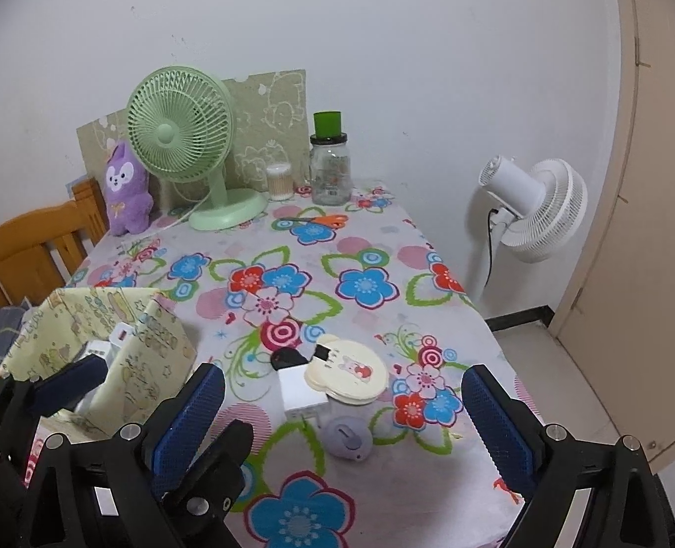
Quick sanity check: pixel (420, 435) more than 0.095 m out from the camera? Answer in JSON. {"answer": true}
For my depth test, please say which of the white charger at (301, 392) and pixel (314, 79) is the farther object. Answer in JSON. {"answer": "pixel (314, 79)"}
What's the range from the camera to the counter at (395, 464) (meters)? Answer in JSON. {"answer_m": 0.212}
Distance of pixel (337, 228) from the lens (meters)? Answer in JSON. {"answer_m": 0.528}
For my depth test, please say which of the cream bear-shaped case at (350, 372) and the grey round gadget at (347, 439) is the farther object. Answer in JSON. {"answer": "cream bear-shaped case"}
